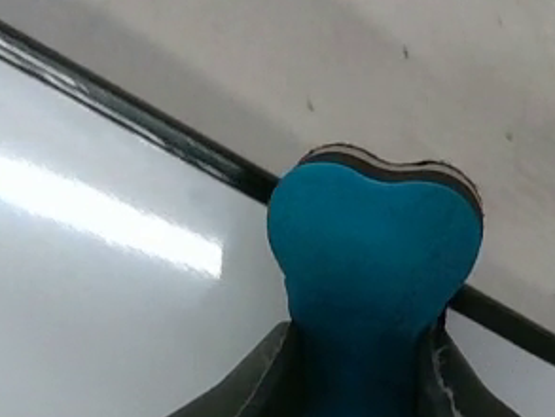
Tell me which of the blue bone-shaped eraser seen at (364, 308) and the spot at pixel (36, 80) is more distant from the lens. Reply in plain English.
Comparing how far the blue bone-shaped eraser seen at (364, 308) and the spot at pixel (36, 80) are from the camera, the farther is the spot at pixel (36, 80).

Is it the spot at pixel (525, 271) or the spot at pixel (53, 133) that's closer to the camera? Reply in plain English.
For the spot at pixel (525, 271) versus the spot at pixel (53, 133), closer to the camera is the spot at pixel (525, 271).

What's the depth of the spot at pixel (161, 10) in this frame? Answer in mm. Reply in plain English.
The spot at pixel (161, 10) appears at a camera distance of 258 millimeters.

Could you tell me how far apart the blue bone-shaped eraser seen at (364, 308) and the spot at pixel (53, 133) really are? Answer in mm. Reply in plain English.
In the real scene, the blue bone-shaped eraser seen at (364, 308) and the spot at pixel (53, 133) are separated by 184 millimeters, point to point.

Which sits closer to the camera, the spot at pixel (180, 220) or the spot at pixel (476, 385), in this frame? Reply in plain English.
Of the two, the spot at pixel (180, 220) and the spot at pixel (476, 385), the one nearest the camera is the spot at pixel (476, 385).

